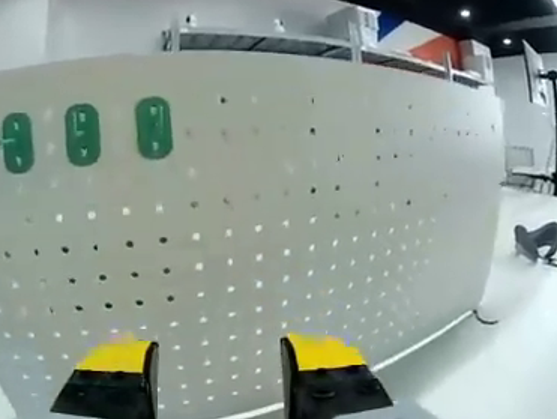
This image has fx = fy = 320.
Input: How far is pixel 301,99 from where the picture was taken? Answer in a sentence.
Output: The camera is 252 mm from pixel 301,99.
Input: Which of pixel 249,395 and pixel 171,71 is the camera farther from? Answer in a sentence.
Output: I think pixel 249,395.
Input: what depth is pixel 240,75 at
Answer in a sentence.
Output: It's about 226 mm away.
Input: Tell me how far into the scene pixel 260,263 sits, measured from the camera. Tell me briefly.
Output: Estimated at 268 mm.
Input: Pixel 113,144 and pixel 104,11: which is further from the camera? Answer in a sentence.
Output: Pixel 104,11 is further away.
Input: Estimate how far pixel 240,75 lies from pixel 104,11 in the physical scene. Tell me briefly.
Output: About 2730 mm.
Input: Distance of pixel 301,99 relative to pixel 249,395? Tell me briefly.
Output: Around 300 mm.
